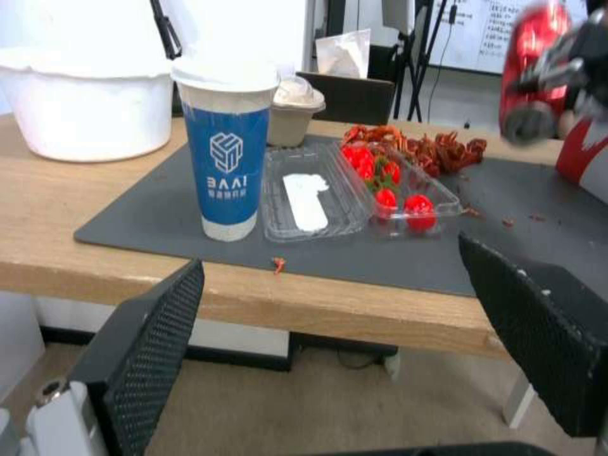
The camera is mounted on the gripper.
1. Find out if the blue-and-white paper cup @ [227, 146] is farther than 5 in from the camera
Yep.
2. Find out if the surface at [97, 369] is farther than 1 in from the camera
Yep.
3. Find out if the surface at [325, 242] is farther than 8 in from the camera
Yep.
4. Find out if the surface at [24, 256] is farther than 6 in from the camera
Yep.
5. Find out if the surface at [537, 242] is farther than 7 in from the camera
Yep.
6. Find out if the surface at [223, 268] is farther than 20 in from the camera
Nope.
